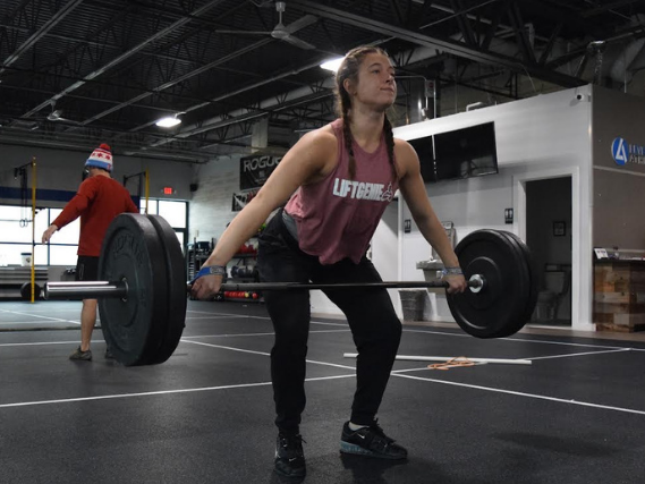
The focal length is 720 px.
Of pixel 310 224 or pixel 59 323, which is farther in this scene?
pixel 59 323

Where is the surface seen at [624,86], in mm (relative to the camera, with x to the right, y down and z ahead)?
(3460, -1783, 8311)

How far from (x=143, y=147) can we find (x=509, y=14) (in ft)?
31.2

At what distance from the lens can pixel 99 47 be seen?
9.88 m

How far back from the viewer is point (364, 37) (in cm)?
937

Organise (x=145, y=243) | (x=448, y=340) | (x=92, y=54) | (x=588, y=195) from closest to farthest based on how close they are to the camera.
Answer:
(x=145, y=243)
(x=448, y=340)
(x=588, y=195)
(x=92, y=54)

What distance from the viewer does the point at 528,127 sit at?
294 inches

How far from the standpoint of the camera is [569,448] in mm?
2141

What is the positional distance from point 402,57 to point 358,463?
854cm

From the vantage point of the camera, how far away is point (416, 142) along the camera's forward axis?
8.58 metres

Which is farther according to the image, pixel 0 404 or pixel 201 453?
pixel 0 404

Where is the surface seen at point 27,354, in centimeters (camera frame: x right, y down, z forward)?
(-181, 69, 438)

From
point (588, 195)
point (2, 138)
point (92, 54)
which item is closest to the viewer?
point (588, 195)

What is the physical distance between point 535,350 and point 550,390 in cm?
177

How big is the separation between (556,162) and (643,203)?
1067 millimetres

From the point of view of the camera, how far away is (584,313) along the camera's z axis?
6927 mm

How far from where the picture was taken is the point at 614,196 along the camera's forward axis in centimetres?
708

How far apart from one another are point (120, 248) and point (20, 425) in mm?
870

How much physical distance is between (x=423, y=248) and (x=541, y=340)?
2854 mm

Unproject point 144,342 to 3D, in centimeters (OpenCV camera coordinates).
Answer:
(-43, 24, 172)

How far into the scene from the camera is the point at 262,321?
26.1 feet

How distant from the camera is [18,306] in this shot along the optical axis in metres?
11.4

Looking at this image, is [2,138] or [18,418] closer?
[18,418]
